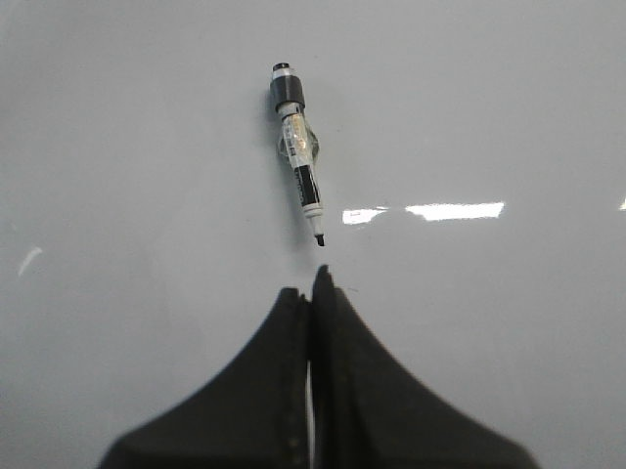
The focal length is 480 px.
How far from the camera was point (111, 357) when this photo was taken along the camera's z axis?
0.35 metres

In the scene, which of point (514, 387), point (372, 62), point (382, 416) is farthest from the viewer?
point (372, 62)

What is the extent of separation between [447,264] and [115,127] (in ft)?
0.90

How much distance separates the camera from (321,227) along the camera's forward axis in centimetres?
35.0

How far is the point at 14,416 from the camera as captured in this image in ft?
1.15

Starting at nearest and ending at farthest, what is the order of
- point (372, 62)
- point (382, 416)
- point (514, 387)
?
point (382, 416) → point (514, 387) → point (372, 62)

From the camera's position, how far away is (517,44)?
0.38 m

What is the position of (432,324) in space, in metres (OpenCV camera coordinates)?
(0.088, 0.083, 0.355)

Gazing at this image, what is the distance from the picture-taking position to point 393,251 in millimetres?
361

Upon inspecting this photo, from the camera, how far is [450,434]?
0.200ft

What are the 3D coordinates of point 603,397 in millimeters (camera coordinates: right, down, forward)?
(209, 133, 348)

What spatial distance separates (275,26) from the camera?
1.252ft

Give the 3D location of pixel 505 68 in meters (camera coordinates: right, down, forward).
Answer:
(0.149, -0.112, 0.376)

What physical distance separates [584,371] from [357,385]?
0.35m

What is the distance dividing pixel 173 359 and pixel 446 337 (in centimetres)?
20.1

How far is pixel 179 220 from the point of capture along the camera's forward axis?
0.36m

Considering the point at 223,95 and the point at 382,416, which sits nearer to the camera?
the point at 382,416

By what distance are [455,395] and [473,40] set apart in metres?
0.27

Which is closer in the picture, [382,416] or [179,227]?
[382,416]

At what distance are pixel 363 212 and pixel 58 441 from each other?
0.909 feet

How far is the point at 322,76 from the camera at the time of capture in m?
0.38

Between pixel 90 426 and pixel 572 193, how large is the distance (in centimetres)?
39.4
